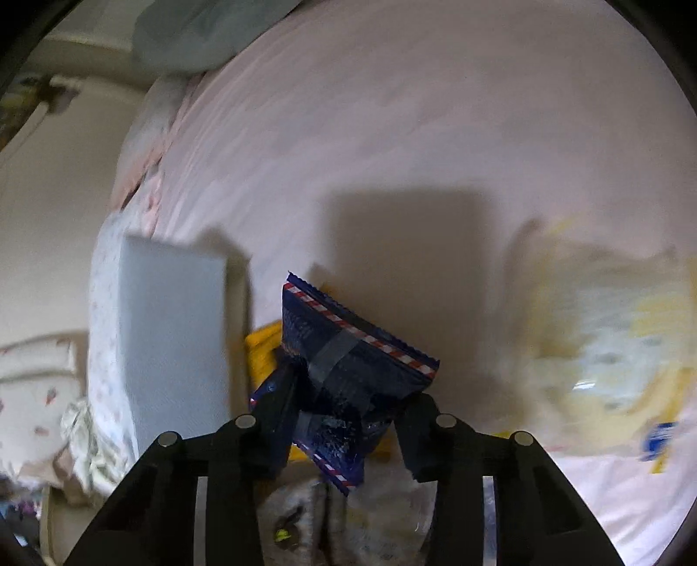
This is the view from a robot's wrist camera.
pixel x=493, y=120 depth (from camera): 9.3 cm
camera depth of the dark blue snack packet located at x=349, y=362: 9.5 cm
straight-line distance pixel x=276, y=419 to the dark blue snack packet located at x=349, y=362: 3.3 cm
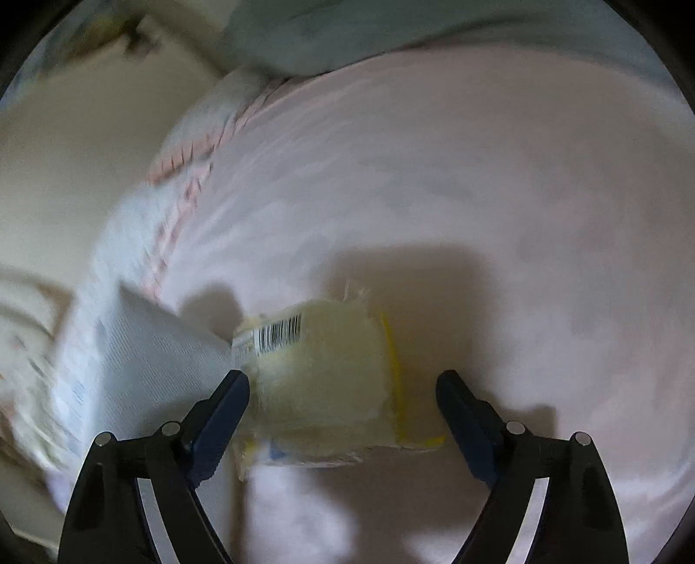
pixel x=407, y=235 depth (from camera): 16.3 cm
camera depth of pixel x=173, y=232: 38.0 cm
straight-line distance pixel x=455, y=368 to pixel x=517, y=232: 8.6 cm
